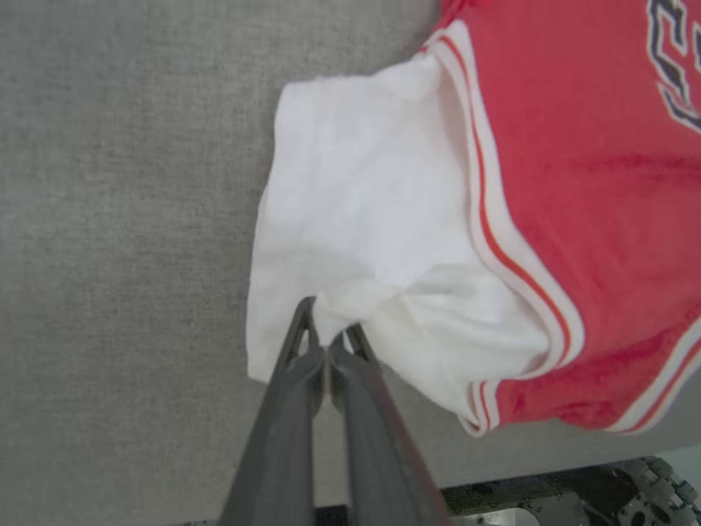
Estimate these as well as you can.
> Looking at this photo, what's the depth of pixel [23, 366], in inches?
4.3
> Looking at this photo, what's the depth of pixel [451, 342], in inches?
5.5
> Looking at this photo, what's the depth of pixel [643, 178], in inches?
6.5
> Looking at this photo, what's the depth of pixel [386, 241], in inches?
5.3
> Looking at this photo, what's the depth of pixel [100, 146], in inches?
4.2
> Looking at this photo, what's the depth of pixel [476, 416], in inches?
5.8
